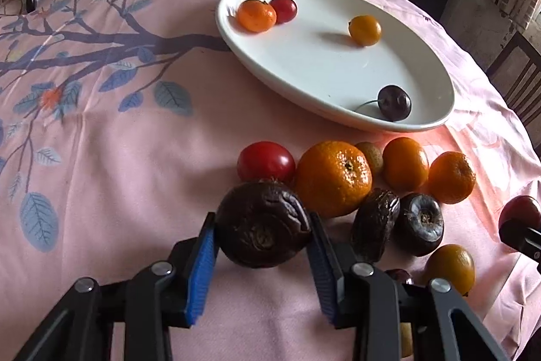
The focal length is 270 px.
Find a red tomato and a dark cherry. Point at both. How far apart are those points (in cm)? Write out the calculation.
Red tomato: at (262, 160), depth ≈ 14.3 cm
Dark cherry: at (392, 99), depth ≈ 19.2 cm
Gap across the image ≈ 11.4 cm
Depth gap = 19.2 - 14.3 = 4.9 cm
Distance = √(gap across the image² + depth gap²) = √(11.4² + 4.9²) = 12.4 cm
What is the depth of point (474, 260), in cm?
14.8
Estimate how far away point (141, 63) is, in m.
0.206
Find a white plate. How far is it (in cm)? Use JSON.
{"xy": [308, 58], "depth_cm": 24.1}
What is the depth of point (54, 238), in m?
0.113
